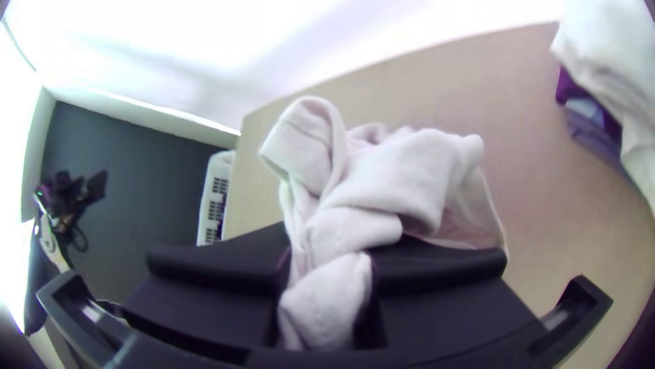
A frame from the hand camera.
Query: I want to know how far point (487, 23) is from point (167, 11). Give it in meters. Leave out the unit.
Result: 0.587
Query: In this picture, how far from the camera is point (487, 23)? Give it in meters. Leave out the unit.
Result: 0.238
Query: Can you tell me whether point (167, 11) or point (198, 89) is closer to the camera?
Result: point (167, 11)
